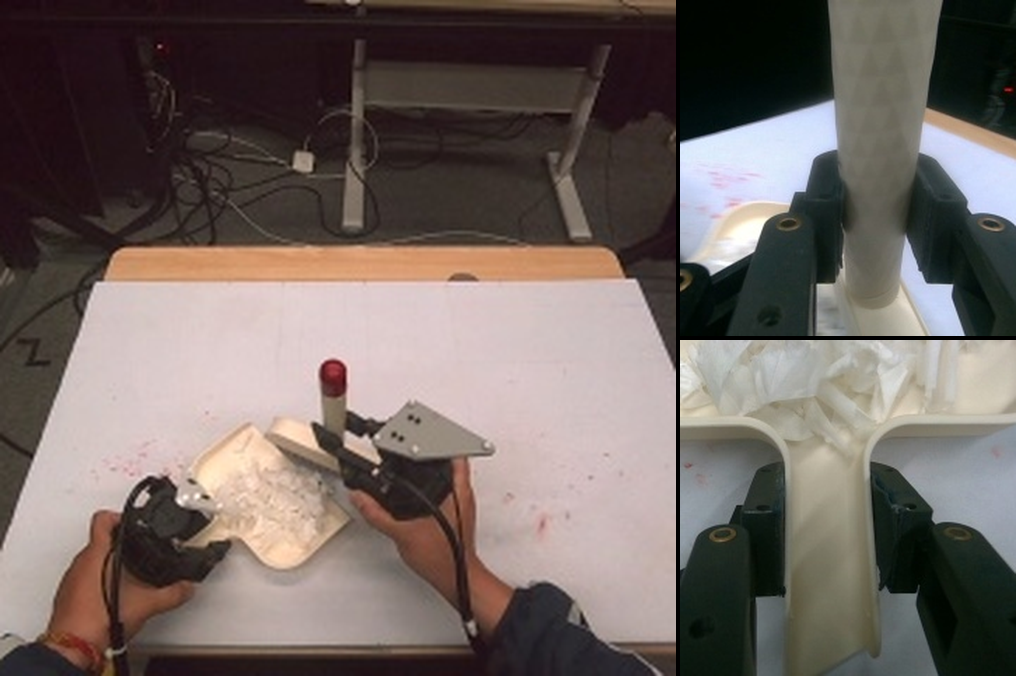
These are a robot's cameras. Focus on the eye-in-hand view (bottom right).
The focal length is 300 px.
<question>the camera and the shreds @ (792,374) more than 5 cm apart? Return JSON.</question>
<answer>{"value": true}</answer>
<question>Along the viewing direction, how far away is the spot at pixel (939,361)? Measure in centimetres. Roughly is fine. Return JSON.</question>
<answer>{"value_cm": 11}</answer>
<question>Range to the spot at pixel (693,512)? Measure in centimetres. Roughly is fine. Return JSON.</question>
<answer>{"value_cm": 10}</answer>
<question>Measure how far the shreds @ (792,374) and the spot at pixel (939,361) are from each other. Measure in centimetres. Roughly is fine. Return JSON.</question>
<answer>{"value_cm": 5}</answer>
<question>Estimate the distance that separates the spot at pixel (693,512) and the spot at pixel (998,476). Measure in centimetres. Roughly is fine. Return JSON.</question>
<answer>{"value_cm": 11}</answer>
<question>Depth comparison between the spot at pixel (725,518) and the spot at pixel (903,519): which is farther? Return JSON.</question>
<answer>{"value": "spot at pixel (725,518)"}</answer>
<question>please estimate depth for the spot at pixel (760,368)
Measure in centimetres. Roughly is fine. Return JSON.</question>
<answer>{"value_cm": 9}</answer>
